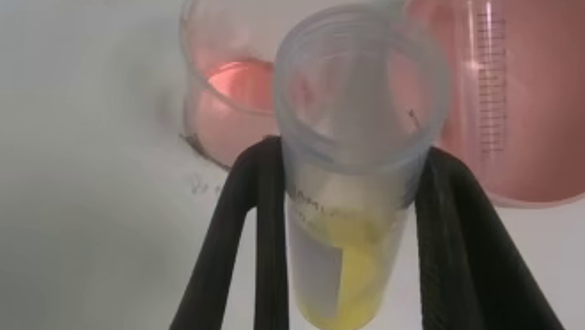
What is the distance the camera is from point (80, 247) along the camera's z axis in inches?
12.74

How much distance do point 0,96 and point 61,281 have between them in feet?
0.38

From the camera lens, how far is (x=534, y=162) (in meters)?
0.36

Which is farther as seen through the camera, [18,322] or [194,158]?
[194,158]

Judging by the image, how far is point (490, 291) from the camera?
0.286 ft

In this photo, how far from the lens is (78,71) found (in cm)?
35.2

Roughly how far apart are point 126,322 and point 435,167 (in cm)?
25.1

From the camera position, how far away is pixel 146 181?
34.0 centimetres

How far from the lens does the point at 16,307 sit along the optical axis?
0.31 m

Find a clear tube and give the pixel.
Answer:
(491, 66)

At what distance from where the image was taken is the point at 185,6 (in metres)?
0.37

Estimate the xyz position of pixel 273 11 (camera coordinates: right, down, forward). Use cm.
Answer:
(-1.2, -10.1, 38.5)

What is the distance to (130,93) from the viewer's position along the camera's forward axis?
353 mm

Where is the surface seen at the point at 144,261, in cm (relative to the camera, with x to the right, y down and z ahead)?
(-8.4, 5.5, 32.7)

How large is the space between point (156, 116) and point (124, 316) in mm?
119

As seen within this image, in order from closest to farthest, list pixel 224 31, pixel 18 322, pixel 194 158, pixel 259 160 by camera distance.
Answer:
pixel 259 160
pixel 18 322
pixel 194 158
pixel 224 31

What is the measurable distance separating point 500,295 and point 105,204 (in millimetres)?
283

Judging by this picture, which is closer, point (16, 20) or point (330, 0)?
point (16, 20)
